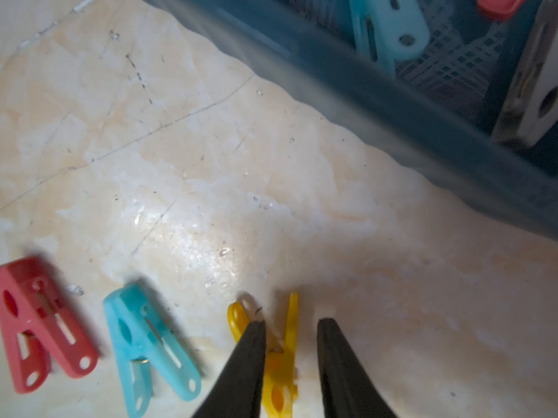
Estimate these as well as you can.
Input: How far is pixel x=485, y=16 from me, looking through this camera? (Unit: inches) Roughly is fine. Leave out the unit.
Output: 3
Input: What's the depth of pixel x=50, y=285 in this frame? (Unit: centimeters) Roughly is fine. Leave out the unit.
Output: 11
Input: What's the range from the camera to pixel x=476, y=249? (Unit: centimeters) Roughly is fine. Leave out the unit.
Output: 10
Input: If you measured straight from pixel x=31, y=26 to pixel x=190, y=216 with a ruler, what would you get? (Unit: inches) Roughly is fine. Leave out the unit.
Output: 4
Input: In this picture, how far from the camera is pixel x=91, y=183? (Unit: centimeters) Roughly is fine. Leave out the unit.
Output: 11
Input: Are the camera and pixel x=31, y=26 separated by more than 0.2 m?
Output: No
